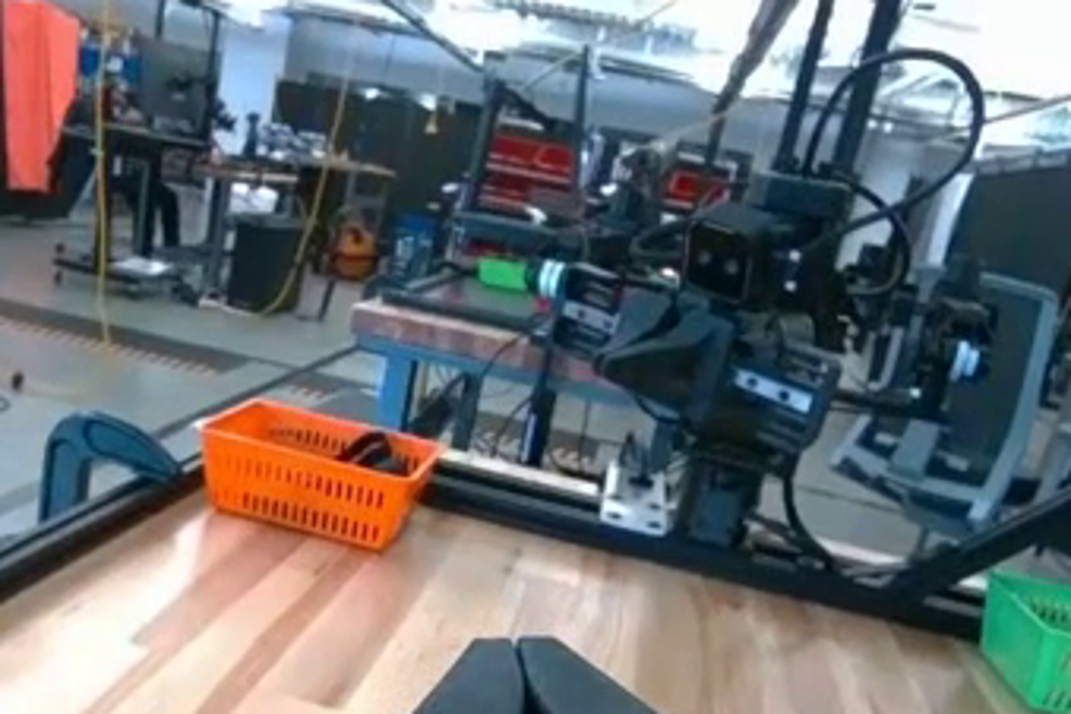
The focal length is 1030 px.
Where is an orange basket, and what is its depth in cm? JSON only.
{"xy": [279, 481], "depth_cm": 67.3}
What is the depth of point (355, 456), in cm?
75.0
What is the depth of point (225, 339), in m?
5.264
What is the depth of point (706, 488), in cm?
76.3
